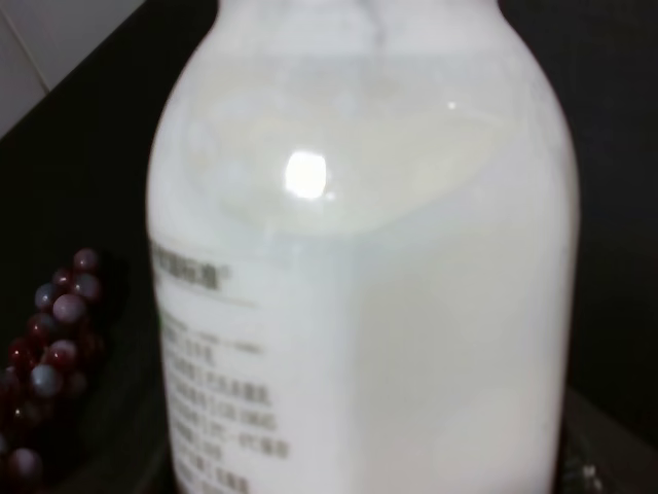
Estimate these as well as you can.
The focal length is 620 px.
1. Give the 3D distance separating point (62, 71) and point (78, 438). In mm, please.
Around 340 millimetres.
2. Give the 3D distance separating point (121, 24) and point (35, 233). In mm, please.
Around 229 millimetres.
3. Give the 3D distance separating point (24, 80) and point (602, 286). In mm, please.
Around 491 millimetres.
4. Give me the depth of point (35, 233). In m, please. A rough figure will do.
Around 0.47 metres.
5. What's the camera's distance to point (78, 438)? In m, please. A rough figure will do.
Around 0.38 metres.
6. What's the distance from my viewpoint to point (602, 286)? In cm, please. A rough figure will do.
Around 38 centimetres.
